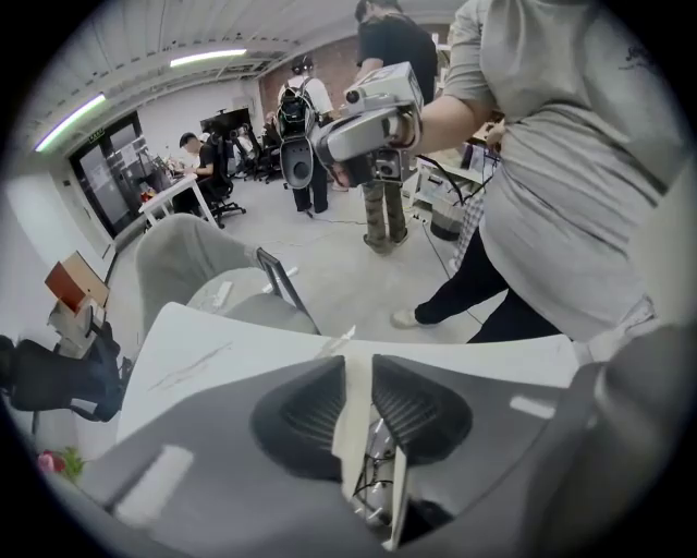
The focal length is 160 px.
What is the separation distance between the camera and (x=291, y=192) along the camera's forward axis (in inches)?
93.44

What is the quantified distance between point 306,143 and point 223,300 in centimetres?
143.9

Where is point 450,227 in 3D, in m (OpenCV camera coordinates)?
(0.934, -0.454, 1.383)

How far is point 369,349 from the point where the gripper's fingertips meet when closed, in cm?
5.8

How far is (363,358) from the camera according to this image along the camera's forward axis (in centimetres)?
15.6

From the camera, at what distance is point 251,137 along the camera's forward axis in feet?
7.761

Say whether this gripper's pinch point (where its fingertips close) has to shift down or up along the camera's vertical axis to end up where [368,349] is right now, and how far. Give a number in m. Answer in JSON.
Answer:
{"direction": "down", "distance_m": 0.024}

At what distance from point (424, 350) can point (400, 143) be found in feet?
0.843

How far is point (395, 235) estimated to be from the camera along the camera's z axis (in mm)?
1428

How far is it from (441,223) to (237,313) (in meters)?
1.677

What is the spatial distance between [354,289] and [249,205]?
220.6 centimetres

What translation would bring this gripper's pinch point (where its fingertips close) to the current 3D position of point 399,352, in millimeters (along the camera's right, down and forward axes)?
(41, 27, 47)

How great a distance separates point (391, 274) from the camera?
1.236 metres

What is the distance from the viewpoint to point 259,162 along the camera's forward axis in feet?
9.067

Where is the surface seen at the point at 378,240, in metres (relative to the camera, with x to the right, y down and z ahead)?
(0.208, -0.272, 1.253)

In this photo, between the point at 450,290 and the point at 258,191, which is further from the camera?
the point at 258,191

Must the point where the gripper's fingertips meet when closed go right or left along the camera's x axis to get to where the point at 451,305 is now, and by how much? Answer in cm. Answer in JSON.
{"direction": "right", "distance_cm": 41.0}

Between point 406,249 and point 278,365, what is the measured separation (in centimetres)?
143.7

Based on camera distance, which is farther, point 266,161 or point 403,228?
point 266,161

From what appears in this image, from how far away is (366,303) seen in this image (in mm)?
1070

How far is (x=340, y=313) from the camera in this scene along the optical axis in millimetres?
1022

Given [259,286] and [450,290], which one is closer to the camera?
[450,290]

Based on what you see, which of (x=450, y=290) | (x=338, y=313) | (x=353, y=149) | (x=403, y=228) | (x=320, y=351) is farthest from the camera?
(x=403, y=228)

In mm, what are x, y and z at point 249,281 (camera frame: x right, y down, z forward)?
(-821, 55, 1190)

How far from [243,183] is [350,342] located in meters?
4.309

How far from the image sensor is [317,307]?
3.436 feet

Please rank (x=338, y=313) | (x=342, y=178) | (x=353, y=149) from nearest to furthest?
(x=353, y=149) < (x=342, y=178) < (x=338, y=313)
